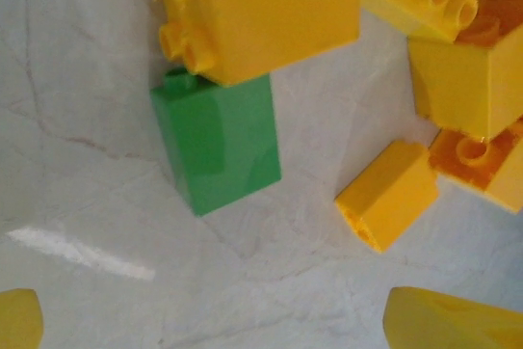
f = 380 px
Drag the orange lego seen at (487, 168) horizontally toward the nearest side edge of the frame. Which of its sides is at the front, left or right? Format: JSON

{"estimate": "right"}

In which direction, right or left, would the orange lego seen at (487, 168) travel across the frame if it were brought toward the middle? Format: JSON

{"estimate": "left"}

Is the green brick seen at (218, 129) the wrong answer to 'which is more to the right in this image, the green brick seen at (218, 129) or the yellow brick seen at (395, 188)?'
Format: JSON

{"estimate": "yes"}

On the horizontal interval spanning the centers of the green brick seen at (218, 129) and the yellow brick seen at (395, 188), which end, left or right, is the yellow brick seen at (395, 188) at? Format: JSON

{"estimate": "right"}

